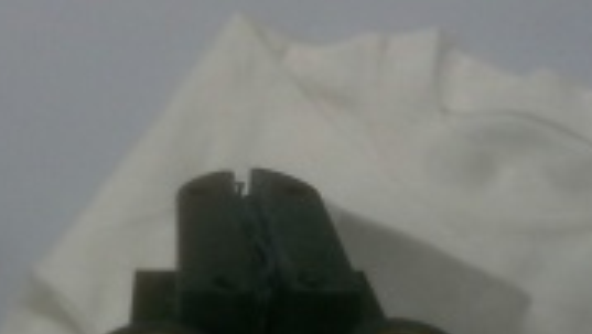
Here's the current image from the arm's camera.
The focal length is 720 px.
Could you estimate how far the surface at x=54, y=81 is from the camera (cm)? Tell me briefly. Estimated at 30.9 cm.
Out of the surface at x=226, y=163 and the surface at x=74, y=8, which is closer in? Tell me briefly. The nearer one is the surface at x=226, y=163.
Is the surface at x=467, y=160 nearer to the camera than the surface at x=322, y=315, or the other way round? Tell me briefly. Should be the surface at x=322, y=315.
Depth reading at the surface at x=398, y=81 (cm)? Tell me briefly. 26.2 cm or so.
